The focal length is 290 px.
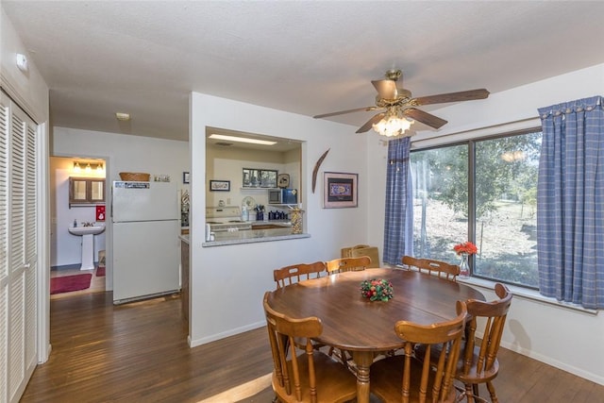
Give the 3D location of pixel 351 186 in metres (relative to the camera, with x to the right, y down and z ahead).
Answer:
(0.70, -0.21, 4.05)

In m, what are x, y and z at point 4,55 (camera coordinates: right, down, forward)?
(-1.67, -0.82, 1.60)

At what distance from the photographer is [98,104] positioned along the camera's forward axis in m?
3.10

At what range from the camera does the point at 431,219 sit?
11.7ft

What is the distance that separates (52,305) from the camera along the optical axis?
3803mm

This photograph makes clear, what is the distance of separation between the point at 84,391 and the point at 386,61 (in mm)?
3354

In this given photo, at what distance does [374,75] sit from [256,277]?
237cm

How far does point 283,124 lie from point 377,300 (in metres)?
2.31

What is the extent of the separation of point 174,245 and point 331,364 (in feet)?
11.2

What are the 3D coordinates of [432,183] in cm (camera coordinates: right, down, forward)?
(164, -22, 357)

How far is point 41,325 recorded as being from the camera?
2477 mm

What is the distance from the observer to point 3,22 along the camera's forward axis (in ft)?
5.18

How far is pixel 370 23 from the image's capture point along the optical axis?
168cm

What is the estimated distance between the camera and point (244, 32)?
1.78 metres

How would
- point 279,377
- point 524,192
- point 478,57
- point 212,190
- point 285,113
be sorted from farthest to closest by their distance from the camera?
point 212,190
point 285,113
point 524,192
point 478,57
point 279,377

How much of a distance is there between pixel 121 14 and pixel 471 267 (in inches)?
148

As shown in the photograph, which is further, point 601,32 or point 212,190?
point 212,190

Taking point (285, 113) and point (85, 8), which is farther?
point (285, 113)

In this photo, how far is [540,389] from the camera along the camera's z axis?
2146 mm

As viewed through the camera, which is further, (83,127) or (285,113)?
(83,127)

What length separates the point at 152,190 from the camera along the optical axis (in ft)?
13.6

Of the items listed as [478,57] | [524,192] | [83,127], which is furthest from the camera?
[83,127]

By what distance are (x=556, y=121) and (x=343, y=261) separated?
2163 mm
